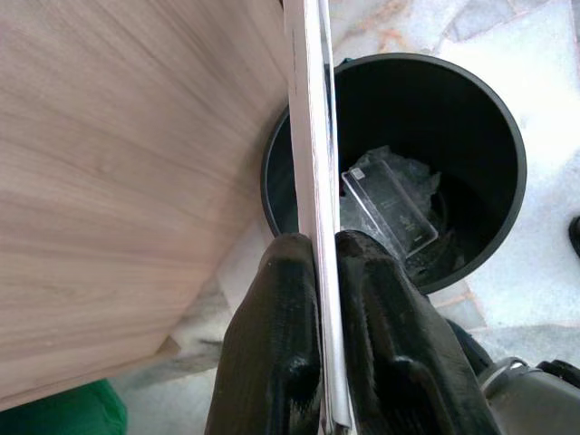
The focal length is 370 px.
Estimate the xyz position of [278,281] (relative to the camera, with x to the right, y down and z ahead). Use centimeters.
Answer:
(-0.3, 1.2, 6.7)

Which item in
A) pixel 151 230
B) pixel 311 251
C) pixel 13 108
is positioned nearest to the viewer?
pixel 311 251

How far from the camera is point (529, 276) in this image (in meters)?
0.600

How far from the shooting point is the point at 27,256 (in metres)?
0.326

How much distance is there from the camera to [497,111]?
40.3 centimetres

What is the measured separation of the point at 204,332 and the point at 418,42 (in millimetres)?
722

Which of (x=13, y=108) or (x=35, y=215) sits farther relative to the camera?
(x=35, y=215)

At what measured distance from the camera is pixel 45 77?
0.258 meters

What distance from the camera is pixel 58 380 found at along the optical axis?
1.530 feet

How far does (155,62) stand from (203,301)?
1.764 feet

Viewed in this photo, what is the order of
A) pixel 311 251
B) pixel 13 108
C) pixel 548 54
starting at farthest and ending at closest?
pixel 548 54, pixel 13 108, pixel 311 251

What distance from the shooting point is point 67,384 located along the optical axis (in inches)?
19.26

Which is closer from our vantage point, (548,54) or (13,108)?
(13,108)

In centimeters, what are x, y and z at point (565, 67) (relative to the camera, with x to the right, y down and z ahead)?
(47.6, -25.9, 64.8)

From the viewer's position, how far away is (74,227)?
0.350 meters

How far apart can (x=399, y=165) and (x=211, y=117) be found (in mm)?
349

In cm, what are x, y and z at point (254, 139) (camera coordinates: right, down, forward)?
(-5.7, -10.7, 52.0)

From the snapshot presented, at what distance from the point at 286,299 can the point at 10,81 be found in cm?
27.7

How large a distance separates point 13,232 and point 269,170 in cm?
26.7

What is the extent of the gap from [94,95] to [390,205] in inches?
18.55

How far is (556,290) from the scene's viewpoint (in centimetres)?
58.7

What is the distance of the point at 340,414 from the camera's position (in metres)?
0.066

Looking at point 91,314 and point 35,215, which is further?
point 91,314
